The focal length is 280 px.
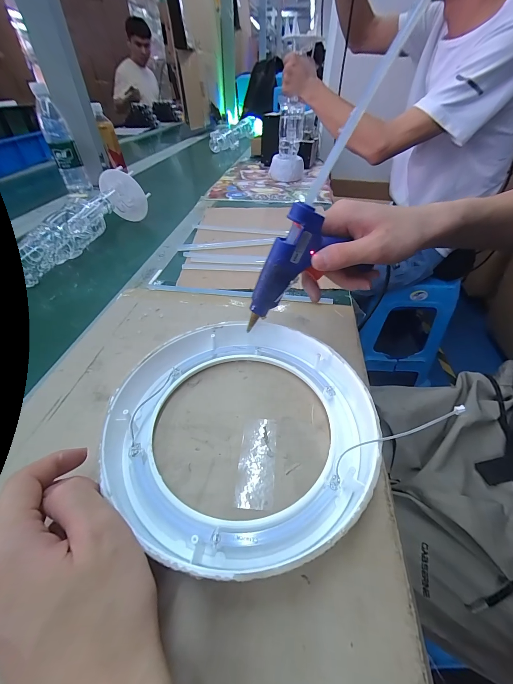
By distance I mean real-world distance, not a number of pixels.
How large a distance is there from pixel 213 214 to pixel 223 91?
2.22 metres

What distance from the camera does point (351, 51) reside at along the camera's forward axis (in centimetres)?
79.6

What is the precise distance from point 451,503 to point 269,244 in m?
0.46

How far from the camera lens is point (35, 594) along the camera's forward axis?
0.12m

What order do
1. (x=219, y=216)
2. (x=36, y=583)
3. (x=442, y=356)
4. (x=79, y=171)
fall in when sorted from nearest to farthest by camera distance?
(x=36, y=583)
(x=219, y=216)
(x=79, y=171)
(x=442, y=356)

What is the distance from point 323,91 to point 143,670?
980 mm

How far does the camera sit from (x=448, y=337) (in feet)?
4.47

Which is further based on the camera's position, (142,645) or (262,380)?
(262,380)

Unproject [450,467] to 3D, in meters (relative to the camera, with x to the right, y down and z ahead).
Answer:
(0.218, 0.141, 0.311)

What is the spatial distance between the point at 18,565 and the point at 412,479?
13.74 inches

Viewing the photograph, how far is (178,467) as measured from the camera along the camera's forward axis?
8.88 inches

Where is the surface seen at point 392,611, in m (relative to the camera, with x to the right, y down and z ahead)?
(0.081, 0.161, 0.166)

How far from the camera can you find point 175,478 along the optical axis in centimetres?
21.9

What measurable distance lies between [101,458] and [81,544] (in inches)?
2.67

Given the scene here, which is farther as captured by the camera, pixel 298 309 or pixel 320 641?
pixel 298 309

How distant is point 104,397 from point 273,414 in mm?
166

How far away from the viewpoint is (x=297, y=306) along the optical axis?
383mm

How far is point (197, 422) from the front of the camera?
25.4 cm

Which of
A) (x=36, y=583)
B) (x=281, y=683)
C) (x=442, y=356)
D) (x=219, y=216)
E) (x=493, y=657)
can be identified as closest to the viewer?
(x=36, y=583)

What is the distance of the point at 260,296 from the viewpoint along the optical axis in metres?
0.27

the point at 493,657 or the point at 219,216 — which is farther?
the point at 219,216

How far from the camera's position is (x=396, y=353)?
1.42 m

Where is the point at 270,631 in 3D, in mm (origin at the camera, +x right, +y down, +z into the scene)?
(8, 165, 158)
